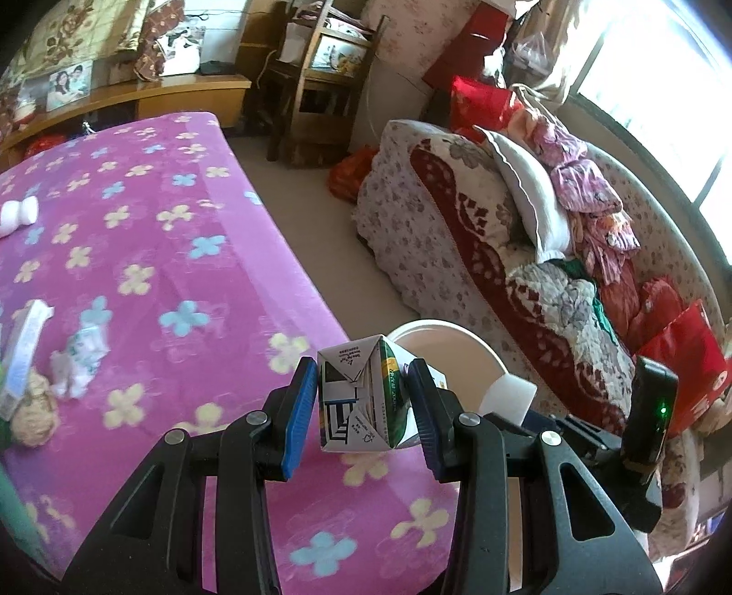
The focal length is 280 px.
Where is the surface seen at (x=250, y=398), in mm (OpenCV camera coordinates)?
(-84, 74, 190)

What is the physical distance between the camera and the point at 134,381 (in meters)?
0.16

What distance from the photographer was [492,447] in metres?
0.06

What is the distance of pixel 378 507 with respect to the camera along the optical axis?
6.61 inches

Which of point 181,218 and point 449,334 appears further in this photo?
point 449,334

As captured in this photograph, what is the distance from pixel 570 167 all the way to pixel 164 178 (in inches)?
39.38

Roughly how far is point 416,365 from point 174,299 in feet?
0.71

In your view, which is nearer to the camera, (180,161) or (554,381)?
(180,161)

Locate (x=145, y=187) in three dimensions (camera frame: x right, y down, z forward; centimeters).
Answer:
(-29.8, -15.3, 27.9)

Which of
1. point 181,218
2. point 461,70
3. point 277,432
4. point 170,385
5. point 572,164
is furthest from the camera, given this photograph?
point 461,70

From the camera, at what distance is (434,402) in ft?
0.28

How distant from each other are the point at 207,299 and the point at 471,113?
953 millimetres

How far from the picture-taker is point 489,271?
23.92 inches

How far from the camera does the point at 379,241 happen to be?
967 millimetres

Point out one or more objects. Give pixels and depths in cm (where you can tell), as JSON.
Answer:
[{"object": "pink flowered blanket", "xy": [151, 256], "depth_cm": 22.6}, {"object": "sofa", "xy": [412, 220], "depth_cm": 79.7}, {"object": "small white bottle", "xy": [16, 220]}, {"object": "milk carton", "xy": [366, 403], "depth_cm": 10.8}, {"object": "white pillow", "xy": [522, 192], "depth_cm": 57.9}, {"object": "wooden chair", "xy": [320, 92], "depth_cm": 115.0}]

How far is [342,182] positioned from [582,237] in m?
0.99

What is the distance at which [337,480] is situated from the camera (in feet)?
0.57

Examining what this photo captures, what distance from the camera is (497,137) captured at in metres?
0.61
